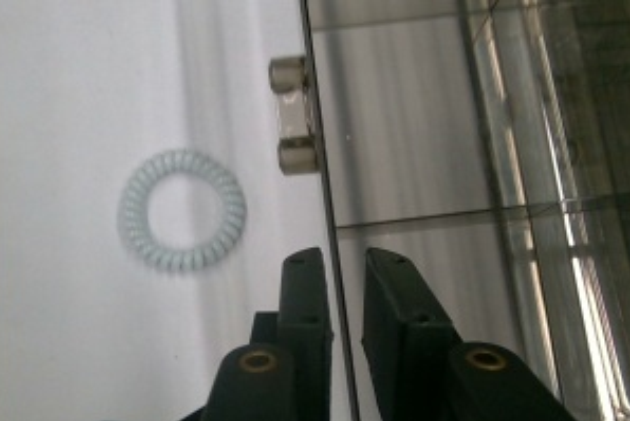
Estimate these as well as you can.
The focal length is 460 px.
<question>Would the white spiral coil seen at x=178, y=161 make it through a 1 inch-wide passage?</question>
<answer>nope</answer>
